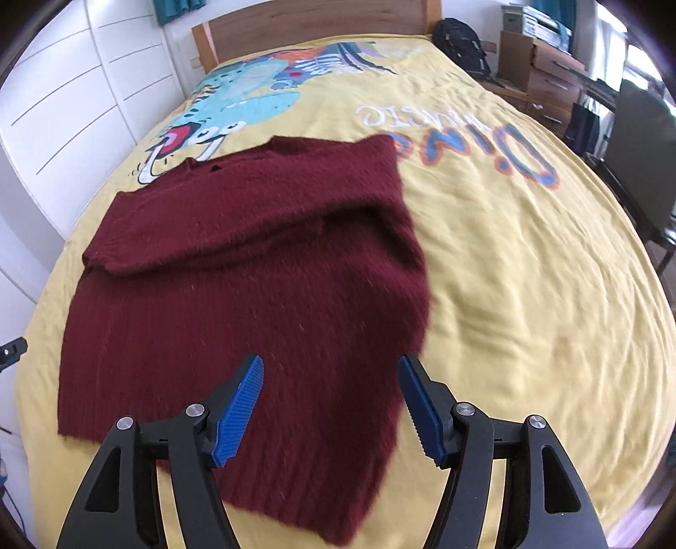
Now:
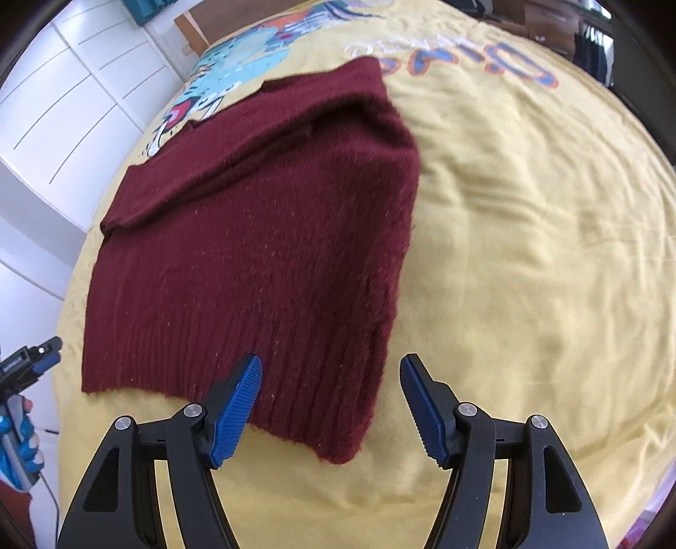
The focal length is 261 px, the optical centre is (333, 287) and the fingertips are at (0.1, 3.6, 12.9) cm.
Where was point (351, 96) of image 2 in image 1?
[372, 200]
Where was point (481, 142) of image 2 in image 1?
[484, 268]
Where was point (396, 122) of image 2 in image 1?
[411, 238]
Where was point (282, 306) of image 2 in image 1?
[291, 423]
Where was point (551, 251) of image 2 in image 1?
[526, 382]
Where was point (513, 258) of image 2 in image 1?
[494, 391]
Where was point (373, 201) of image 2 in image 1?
[384, 336]
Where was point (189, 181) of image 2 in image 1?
[187, 250]
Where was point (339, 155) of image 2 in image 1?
[352, 270]
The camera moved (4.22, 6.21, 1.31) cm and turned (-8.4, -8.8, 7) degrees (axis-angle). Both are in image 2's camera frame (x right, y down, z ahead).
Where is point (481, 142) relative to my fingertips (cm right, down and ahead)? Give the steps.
Match in image 1: (484, 268)
Lens distortion: too large to triangulate
Depth ~ 18.0 cm
Right of the camera ~ 13.3 cm
Down from the camera ~ -13.1 cm
Offset = (right, down, depth) - fingertips = (13.3, -13.1, 18.0) - (0.1, 3.6, 12.9) = (13.2, -16.7, 5.1) cm
Would the fingertips close on that exact spot? no
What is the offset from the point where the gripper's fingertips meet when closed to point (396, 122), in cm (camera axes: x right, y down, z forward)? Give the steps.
Match in image 1: (411, 238)
Lens distortion: too large to triangulate
Depth ~ 20.1 cm
Right of the camera ~ 5.8 cm
Down from the camera ~ -15.3 cm
Offset = (right, down, depth) - fingertips = (5.8, -15.3, 20.1) - (0.1, 3.6, 12.9) = (5.7, -18.9, 7.2) cm
Would the fingertips close on that exact spot? no
